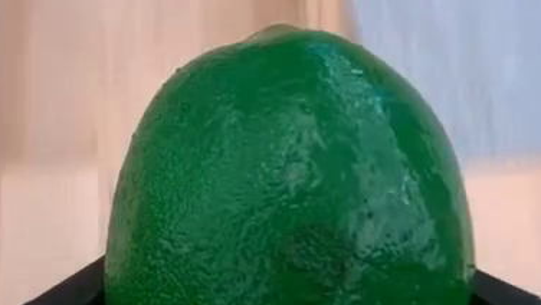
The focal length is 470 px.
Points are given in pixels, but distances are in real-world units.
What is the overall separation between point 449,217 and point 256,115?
33mm

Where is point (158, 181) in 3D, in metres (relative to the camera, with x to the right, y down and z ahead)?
(-0.017, 0.004, 0.068)

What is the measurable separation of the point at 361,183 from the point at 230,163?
0.018 meters

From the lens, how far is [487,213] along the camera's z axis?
0.201 meters

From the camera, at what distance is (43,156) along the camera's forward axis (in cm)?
18.7

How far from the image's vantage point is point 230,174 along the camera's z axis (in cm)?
6.5

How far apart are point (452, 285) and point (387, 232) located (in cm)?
1.5

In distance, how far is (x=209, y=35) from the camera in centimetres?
21.1

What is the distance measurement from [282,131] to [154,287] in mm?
29

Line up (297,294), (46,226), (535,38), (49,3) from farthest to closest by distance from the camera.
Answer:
(535,38) > (49,3) > (46,226) > (297,294)

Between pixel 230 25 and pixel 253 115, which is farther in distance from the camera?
pixel 230 25

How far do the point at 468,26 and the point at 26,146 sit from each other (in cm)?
20.4

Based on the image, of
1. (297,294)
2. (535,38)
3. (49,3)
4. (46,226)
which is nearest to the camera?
(297,294)

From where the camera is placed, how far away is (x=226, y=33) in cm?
21.2

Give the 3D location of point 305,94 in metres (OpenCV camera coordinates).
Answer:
(0.005, -0.008, 0.068)

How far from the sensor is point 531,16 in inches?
9.11

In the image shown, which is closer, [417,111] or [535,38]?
[417,111]

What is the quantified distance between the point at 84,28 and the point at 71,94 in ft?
0.105

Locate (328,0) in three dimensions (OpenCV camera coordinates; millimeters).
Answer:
(26, -70, 222)

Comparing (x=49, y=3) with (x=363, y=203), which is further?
(x=49, y=3)

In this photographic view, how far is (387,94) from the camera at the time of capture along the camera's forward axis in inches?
2.87

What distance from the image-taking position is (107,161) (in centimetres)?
18.9

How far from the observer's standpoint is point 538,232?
0.661ft
